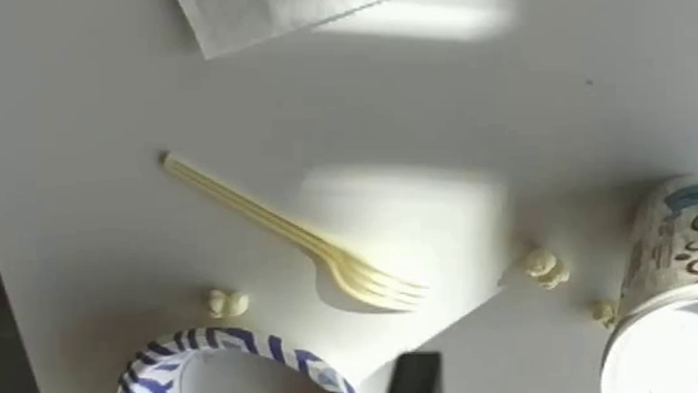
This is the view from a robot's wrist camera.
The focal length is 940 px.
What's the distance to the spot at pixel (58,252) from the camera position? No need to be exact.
556 millimeters
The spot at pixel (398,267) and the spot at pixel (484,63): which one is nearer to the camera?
the spot at pixel (484,63)
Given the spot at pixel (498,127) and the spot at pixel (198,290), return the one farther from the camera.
the spot at pixel (198,290)
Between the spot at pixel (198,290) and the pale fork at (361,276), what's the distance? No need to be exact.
101 millimeters
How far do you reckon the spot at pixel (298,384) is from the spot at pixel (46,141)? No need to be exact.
189 millimeters
